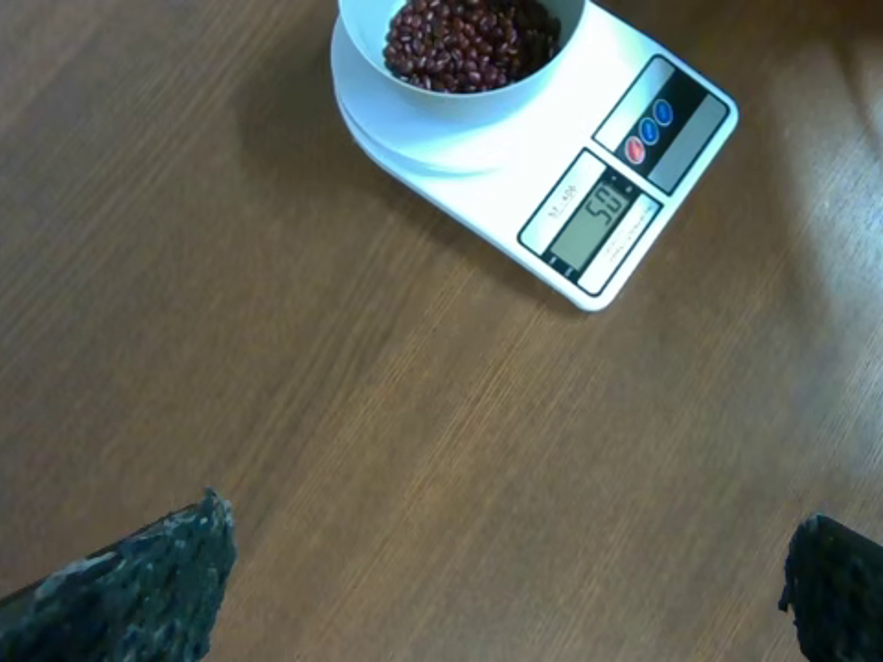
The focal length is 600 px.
- Work out how far the white scale located at x=565, y=181 is from the camera's viewpoint.
- The estimated depth of the white scale located at x=565, y=181 from the camera is 33.1 cm.
- For the next grasp on the white scale located at x=565, y=181, shift left or shift right?
- To reach the white scale located at x=565, y=181, the hand has to go right.
- Estimate how much forward motion is left before the fingertips draw level with the bowl located at x=442, y=107.
- The along-axis distance from the fingertips to the bowl located at x=442, y=107 works out to 24.1 cm.
